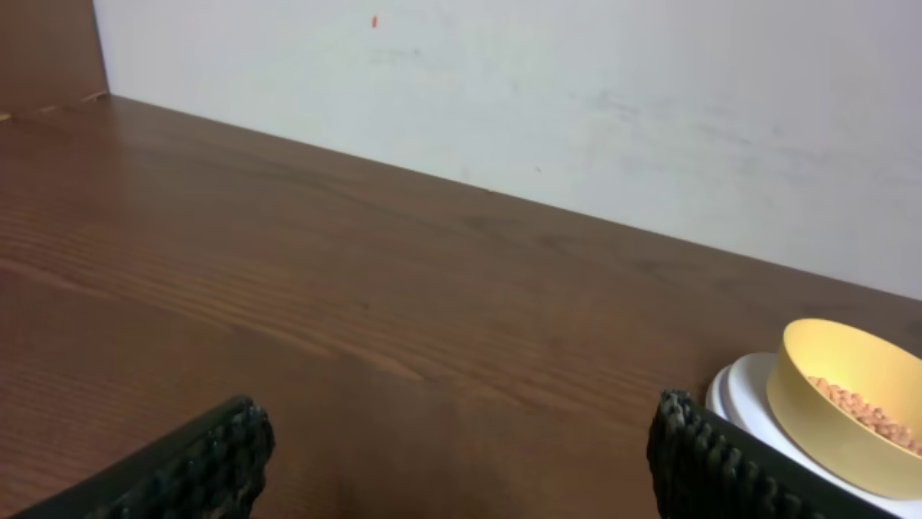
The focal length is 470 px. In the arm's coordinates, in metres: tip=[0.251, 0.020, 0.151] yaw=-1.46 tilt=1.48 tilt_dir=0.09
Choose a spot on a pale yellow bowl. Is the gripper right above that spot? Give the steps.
Pale yellow bowl: at (833, 352)
Spot straight below the gripper: below the picture
Offset right in the picture ≈ 0.292 m
Offset up in the picture ≈ 0.187 m
Picture right, in the arm's axes = (cos(yaw), sin(yaw)) = (cos(-1.46), sin(-1.46)) = (0.111, -0.994)
Picture up, in the arm's axes = (-sin(yaw), cos(yaw)) = (0.994, 0.111)
Move = offset right × picture right + offset up × picture up = 0.292 × (0.111, -0.994) + 0.187 × (0.994, 0.111) = (0.218, -0.269) m
Target = tip + move = (0.251, 0.020) + (0.218, -0.269) = (0.469, -0.249) m
Distance to move = √(0.218² + (-0.269)²) = 0.346 m
Lined up (within 0.02 m)? 0.346 ≥ 0.02, so no
